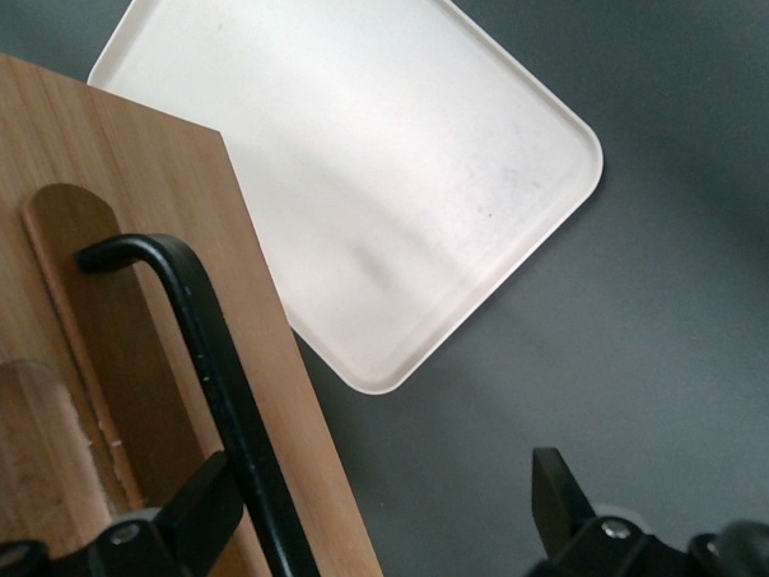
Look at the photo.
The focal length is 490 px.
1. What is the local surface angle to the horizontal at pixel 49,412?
14 degrees
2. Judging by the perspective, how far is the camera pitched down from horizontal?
71 degrees
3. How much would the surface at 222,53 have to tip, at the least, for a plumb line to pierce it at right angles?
1 degree
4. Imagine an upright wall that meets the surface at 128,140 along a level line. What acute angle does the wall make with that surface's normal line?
87 degrees
